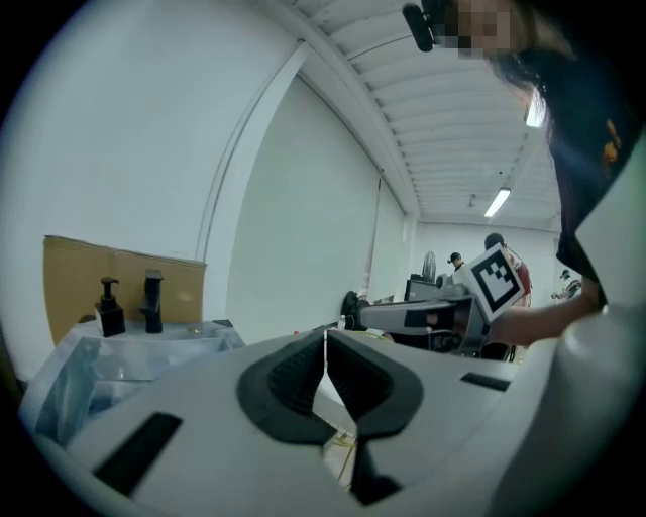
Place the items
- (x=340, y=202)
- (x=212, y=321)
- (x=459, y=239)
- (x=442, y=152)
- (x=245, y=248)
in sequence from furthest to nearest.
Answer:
(x=459, y=239), (x=442, y=152), (x=340, y=202), (x=245, y=248), (x=212, y=321)

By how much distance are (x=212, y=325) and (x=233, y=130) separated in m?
0.755

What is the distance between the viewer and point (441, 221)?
347.6cm

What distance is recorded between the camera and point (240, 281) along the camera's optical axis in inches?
27.58

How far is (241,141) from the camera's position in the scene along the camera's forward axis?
1.569 ft

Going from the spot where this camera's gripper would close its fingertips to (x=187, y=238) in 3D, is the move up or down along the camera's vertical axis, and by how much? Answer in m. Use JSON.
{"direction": "up", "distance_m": 0.115}

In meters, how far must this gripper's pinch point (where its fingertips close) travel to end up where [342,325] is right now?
1.380

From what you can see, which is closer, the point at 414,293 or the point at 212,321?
the point at 212,321

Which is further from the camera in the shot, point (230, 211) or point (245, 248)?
point (245, 248)

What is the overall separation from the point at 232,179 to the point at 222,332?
538 millimetres

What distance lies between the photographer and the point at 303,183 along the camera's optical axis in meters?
0.997

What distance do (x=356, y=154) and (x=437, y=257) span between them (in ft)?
11.071

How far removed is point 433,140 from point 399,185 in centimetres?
97.2

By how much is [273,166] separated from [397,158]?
1.962 meters

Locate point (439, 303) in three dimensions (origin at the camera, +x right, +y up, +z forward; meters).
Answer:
(0.128, -0.051, 0.141)

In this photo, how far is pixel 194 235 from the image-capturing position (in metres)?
0.430

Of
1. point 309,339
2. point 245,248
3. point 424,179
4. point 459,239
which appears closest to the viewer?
point 309,339

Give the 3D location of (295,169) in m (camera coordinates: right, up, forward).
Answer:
(-0.187, 0.587, 0.925)

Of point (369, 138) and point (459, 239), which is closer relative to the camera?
point (369, 138)

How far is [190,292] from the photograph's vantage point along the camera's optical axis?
400 mm

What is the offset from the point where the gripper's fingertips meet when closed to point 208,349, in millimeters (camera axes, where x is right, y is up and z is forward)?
(-322, -201, 209)

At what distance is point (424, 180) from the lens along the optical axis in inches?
94.54

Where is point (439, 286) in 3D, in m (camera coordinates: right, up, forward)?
(0.163, -0.041, 0.182)

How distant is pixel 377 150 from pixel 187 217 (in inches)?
84.53

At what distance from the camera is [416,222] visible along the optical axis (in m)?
3.568

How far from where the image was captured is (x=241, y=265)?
0.703 meters

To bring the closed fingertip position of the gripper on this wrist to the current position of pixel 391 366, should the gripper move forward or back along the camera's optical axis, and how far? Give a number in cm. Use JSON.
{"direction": "back", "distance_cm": 5.1}
